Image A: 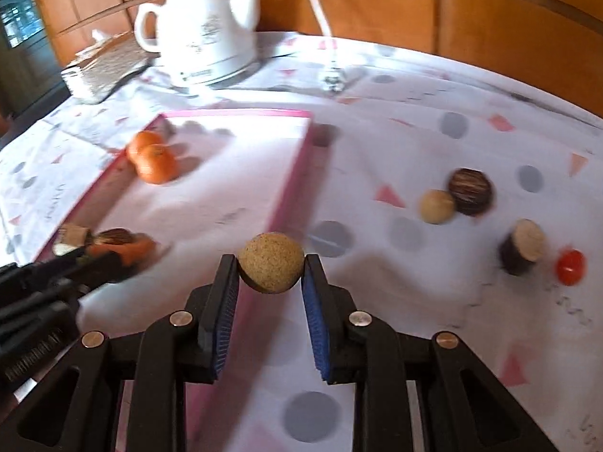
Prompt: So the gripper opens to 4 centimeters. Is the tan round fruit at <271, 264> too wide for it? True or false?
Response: False.

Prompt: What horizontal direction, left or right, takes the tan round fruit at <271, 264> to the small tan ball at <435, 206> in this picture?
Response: right

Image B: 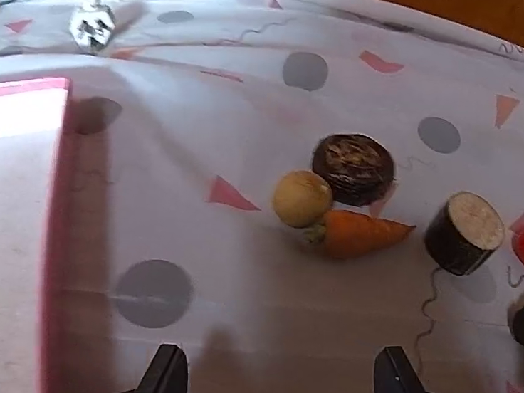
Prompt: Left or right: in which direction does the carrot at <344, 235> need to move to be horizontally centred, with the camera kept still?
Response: left

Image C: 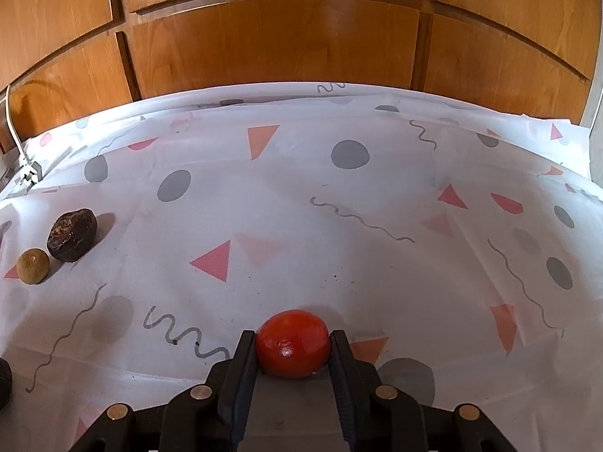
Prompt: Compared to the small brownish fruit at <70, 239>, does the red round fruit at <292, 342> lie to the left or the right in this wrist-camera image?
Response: right

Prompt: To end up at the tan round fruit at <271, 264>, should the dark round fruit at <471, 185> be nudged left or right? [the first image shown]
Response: left

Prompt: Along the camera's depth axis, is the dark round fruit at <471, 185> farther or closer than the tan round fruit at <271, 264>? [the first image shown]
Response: farther

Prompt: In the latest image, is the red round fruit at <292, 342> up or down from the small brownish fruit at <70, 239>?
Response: down

